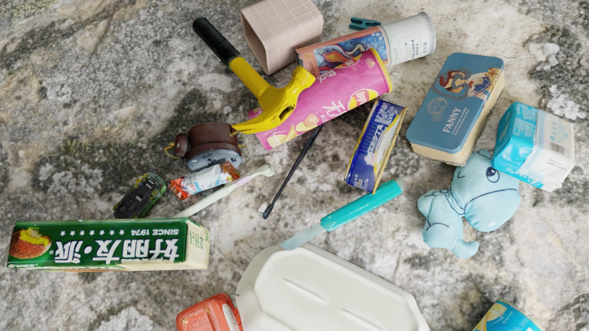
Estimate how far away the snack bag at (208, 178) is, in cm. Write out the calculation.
Edges: (172, 192), (235, 168)
Actual size ≈ 10.1 cm
Apparent size = √((235 − 172)² + (192 − 168)²) = 67 px
Focal length ≈ 420 px
Distance = focal length × actual size / apparent size = 420 × 10.1 / 67 = 63.3 cm
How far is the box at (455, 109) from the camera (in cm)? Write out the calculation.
Edges: (488, 56), (433, 159)
Actual size ≈ 17.6 cm
Apparent size = √((488 − 433)² + (159 − 56)²) = 117 px
Distance = focal length × actual size / apparent size = 420 × 17.6 / 117 = 63.2 cm
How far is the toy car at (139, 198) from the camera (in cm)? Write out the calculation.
Edges: (155, 173), (116, 218)
Actual size ≈ 9.2 cm
Apparent size = √((155 − 116)² + (218 − 173)²) = 60 px
Distance = focal length × actual size / apparent size = 420 × 9.2 / 60 = 64.4 cm
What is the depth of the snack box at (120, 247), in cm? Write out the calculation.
Edges: (8, 247), (210, 243)
Actual size ≈ 28.1 cm
Apparent size = √((210 − 8)² + (247 − 243)²) = 202 px
Distance = focal length × actual size / apparent size = 420 × 28.1 / 202 = 58.4 cm
